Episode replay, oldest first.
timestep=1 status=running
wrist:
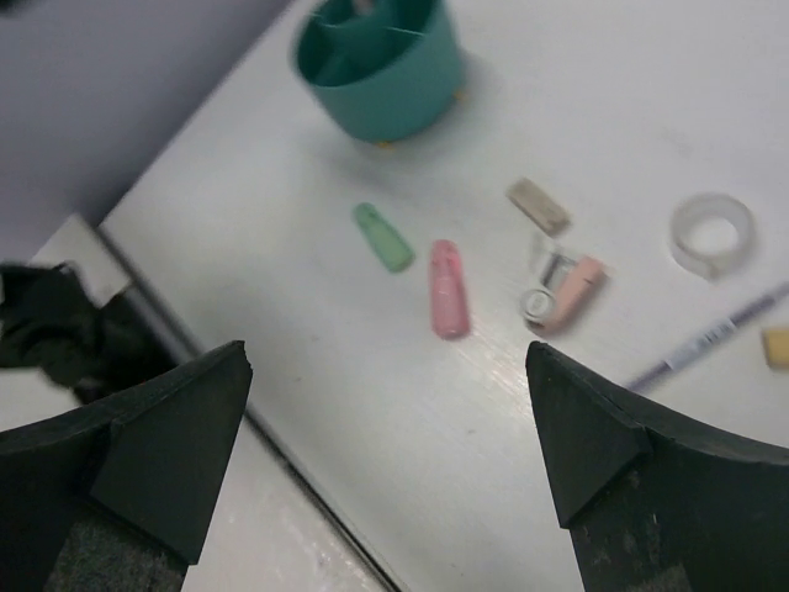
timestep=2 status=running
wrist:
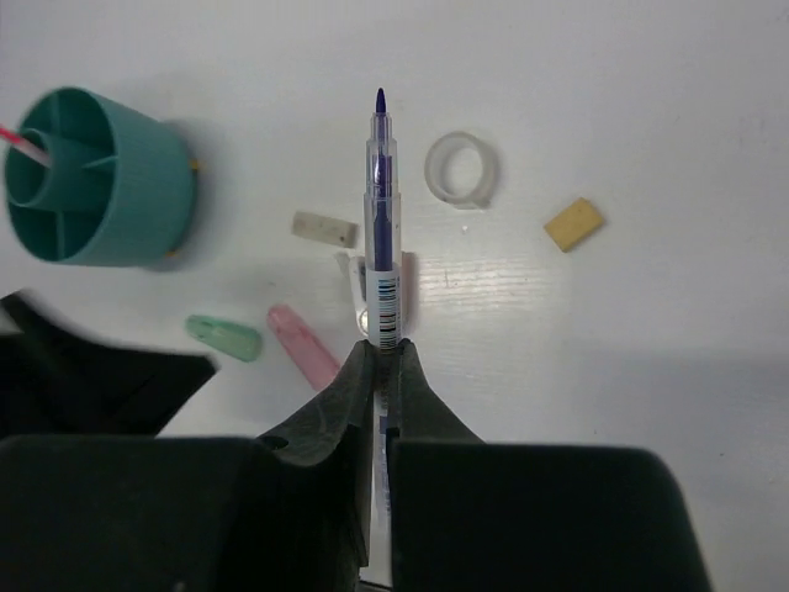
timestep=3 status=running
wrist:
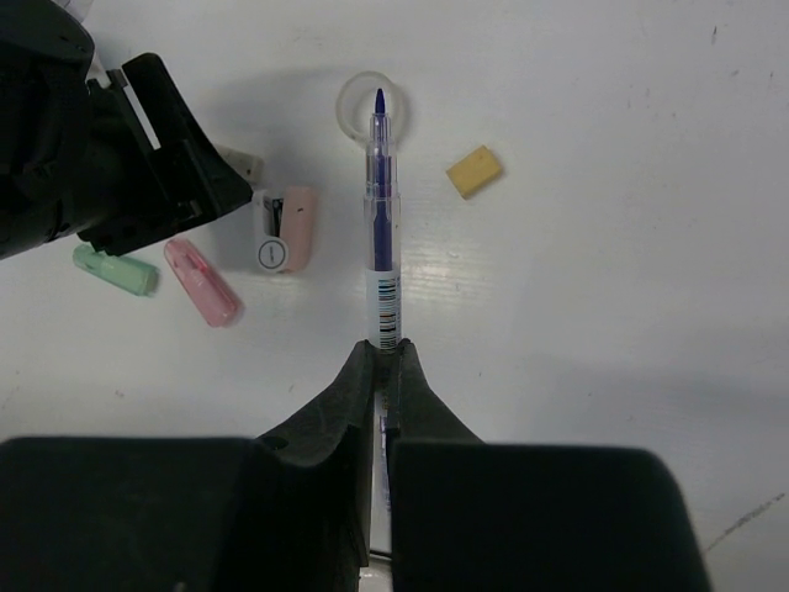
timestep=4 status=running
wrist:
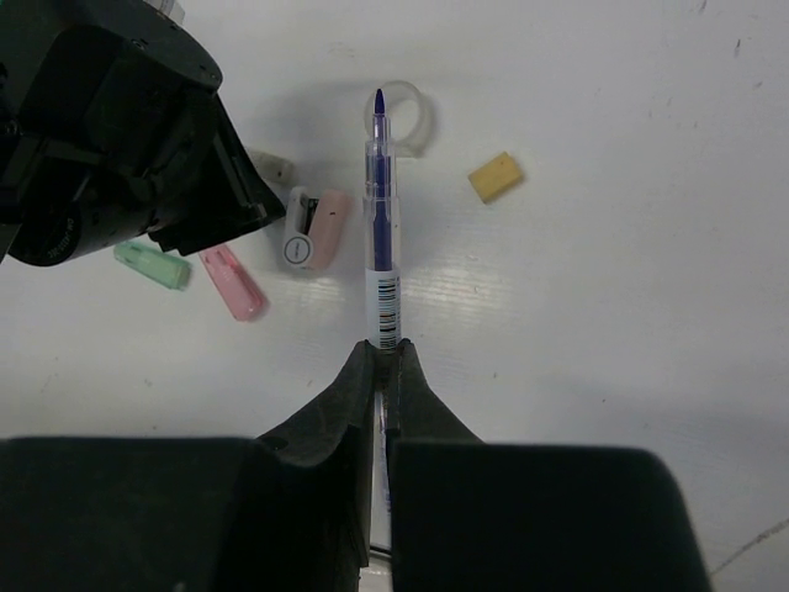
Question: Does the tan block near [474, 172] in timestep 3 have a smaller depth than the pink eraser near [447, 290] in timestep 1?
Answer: yes

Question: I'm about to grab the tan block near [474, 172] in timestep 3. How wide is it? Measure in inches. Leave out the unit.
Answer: 1.4

